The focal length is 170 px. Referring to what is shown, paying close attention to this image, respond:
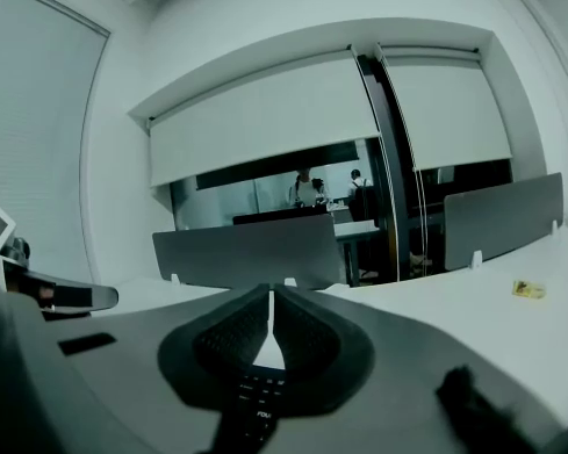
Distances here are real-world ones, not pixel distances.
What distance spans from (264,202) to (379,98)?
93.5 cm

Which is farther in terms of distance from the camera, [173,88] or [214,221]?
[214,221]

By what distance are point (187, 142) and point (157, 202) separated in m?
0.48

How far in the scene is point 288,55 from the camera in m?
0.59

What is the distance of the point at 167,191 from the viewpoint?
3.513 feet

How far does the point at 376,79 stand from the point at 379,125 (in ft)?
1.02

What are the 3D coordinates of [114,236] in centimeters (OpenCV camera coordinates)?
(-87.6, 8.3, 69.2)

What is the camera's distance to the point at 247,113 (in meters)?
0.70

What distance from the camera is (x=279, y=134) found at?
0.68m

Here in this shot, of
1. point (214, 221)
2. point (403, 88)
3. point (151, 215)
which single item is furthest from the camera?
point (214, 221)

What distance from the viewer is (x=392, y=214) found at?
2.316ft

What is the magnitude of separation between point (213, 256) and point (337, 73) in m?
0.94

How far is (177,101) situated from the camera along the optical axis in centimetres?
75.2

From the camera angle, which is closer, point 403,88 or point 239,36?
point 239,36

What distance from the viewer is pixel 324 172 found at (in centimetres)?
109.9

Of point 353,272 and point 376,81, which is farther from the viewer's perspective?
point 353,272

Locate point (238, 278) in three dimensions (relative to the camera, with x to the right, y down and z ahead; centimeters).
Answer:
(-16.2, 18.8, 62.3)

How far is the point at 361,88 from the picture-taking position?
22.85 inches

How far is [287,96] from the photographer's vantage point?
0.65m

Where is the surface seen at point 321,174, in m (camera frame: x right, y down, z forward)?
(0.249, -0.339, 1.107)

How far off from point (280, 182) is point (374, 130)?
695mm

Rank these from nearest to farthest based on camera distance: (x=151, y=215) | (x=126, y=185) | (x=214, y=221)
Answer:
(x=126, y=185), (x=151, y=215), (x=214, y=221)

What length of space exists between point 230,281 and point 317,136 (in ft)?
2.19
